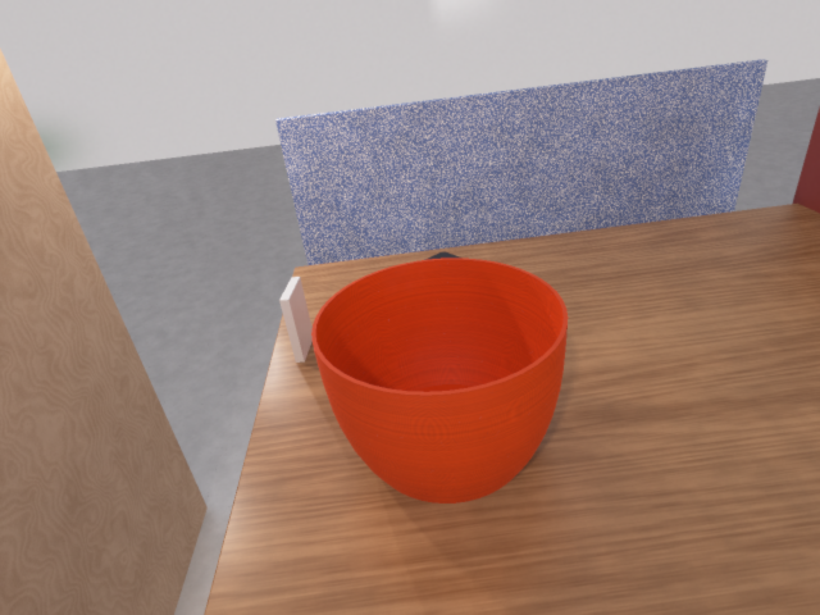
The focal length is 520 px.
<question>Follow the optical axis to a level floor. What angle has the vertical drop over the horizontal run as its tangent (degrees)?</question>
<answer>30 deg.</answer>
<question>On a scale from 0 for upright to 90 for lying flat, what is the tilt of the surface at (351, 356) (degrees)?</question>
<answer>8 deg.</answer>
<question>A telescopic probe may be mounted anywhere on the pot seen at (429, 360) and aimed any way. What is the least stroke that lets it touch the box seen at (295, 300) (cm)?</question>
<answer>13.0 cm.</answer>
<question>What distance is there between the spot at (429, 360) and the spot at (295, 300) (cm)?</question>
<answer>19.6 cm.</answer>
